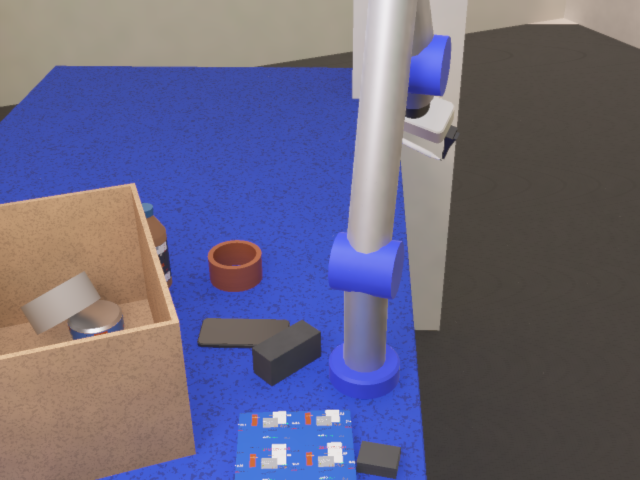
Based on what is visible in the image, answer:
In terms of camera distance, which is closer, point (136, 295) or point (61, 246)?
point (61, 246)

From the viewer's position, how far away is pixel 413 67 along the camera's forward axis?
3.420 ft

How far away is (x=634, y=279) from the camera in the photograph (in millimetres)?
2770

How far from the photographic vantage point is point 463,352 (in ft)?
8.028

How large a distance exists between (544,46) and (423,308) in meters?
2.975

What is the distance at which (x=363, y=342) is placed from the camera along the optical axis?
1.126 meters

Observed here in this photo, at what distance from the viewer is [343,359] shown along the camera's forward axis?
46.41 inches

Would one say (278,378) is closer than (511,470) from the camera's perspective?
Yes

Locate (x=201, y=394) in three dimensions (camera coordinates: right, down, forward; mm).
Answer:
(-172, 225, 1169)

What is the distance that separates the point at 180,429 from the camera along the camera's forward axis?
1.040 metres

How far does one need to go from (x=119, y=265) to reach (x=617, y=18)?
4467mm

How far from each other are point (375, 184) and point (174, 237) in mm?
624

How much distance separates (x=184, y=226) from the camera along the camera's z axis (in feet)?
5.180

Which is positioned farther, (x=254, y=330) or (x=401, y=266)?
(x=254, y=330)

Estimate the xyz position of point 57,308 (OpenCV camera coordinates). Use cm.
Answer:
(-38.2, 10.0, 117.0)

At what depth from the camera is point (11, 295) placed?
4.200ft

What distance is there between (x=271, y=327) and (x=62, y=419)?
402mm
